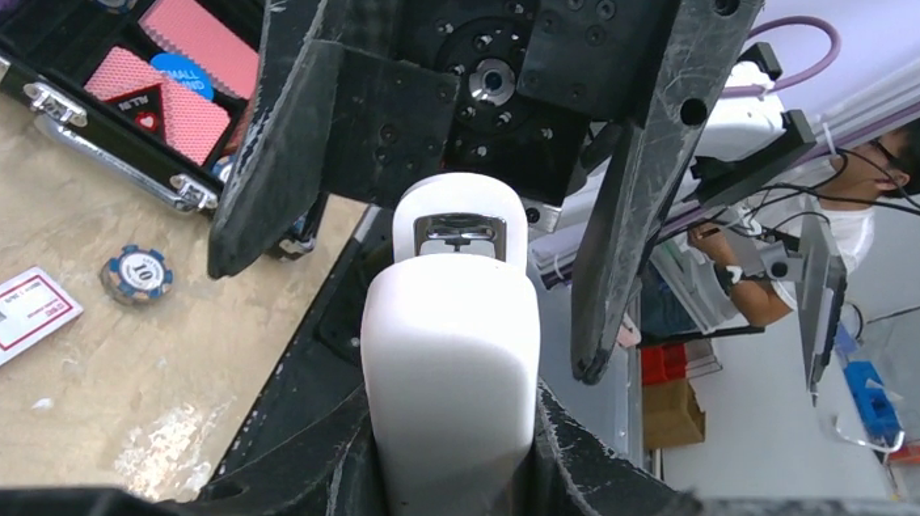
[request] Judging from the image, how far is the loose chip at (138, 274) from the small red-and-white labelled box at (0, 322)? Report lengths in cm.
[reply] 8.1 cm.
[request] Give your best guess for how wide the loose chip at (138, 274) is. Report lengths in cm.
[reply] 4.2 cm.
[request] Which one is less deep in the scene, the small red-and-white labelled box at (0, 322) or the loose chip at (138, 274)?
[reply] The small red-and-white labelled box.
